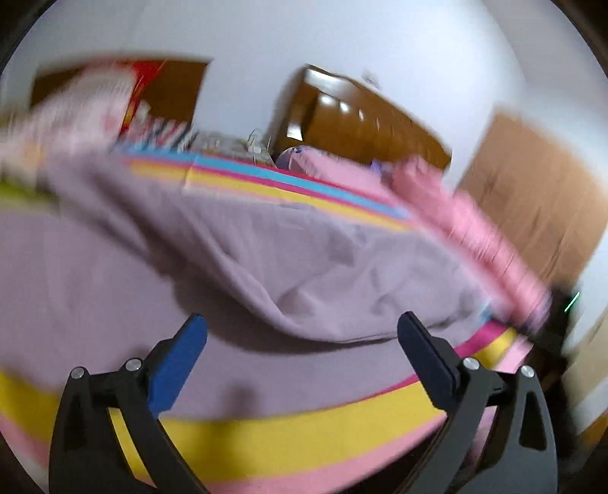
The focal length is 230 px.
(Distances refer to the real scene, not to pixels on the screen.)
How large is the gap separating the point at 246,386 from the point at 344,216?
0.39 metres

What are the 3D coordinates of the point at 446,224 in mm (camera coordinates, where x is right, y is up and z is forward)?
(733, 136, 1038)

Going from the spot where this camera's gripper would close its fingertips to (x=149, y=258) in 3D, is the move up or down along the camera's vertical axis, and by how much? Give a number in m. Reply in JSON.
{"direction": "up", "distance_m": 0.027}

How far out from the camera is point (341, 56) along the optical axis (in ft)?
3.98

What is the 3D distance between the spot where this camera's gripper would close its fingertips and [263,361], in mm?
76

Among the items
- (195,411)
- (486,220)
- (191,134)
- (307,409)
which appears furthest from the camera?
(486,220)

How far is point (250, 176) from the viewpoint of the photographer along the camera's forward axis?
0.45 meters

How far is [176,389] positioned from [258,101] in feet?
5.34

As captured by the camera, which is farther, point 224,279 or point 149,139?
point 149,139

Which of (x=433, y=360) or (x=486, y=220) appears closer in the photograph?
(x=433, y=360)

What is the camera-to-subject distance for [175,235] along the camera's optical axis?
0.18 m

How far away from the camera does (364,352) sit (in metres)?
0.22

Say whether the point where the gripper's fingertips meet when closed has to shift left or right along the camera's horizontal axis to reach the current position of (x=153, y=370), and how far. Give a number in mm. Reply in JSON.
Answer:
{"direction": "left", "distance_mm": 51}

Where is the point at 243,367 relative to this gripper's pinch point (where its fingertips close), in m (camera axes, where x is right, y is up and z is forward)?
(-0.046, -0.055, 0.030)

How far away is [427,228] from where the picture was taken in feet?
3.48

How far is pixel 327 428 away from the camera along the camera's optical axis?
14.4 cm

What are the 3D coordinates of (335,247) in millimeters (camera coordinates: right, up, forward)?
(37, 4, 266)

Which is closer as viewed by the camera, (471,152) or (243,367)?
(243,367)

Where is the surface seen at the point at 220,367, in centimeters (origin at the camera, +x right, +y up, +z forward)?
(-6.2, -8.8, 15.3)

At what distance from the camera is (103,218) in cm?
18.0

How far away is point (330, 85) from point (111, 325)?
165.6 cm

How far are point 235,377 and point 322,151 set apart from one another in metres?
1.53

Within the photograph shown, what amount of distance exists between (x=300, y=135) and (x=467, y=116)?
6.674 ft

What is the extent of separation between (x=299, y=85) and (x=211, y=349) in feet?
5.31

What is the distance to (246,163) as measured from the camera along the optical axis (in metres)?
0.50

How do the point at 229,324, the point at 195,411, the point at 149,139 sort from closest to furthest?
the point at 195,411, the point at 229,324, the point at 149,139

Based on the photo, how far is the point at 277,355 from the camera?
0.596 feet
